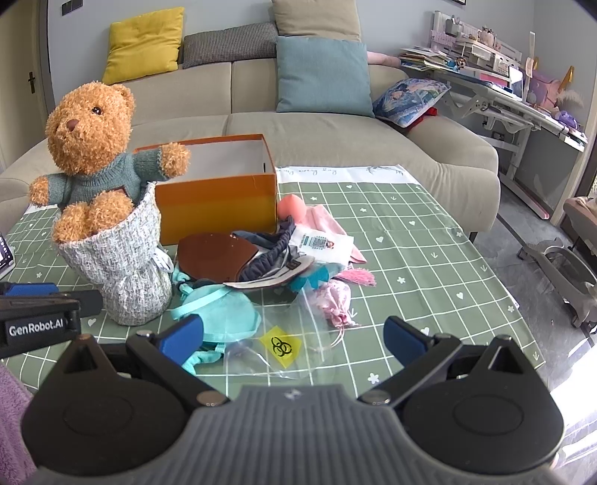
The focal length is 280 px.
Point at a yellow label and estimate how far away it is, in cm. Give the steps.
Location: (284, 347)
Edges: (269, 329), (296, 358)
Size in pixels = √((296 − 269)² + (358 − 329)²) = 40 px
Actual size ≈ 4.7 cm
Depth = focal length × actual size / size in pixels = 280 × 4.7 / 40 = 32.9 cm
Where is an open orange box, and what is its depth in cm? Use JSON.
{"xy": [216, 193], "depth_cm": 39.9}
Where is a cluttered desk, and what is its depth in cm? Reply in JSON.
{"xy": [504, 89], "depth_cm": 78.9}
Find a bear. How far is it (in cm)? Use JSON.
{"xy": [90, 149], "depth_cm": 21.6}
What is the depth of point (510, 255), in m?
1.067
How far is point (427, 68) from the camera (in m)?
1.063
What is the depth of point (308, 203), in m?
0.556
